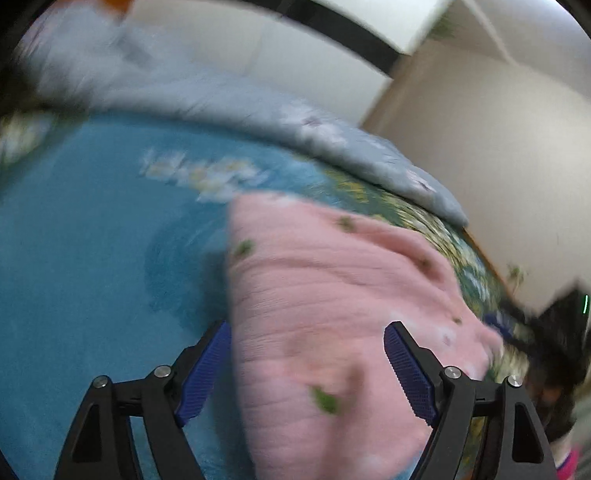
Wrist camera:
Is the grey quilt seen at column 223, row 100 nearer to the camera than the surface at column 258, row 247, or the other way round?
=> The surface at column 258, row 247.
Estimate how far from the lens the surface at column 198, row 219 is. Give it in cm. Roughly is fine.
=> Approx. 27 centimetres.
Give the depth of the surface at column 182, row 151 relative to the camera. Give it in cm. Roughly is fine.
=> Approx. 37 centimetres.
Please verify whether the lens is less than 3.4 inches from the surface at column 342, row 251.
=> Nope.
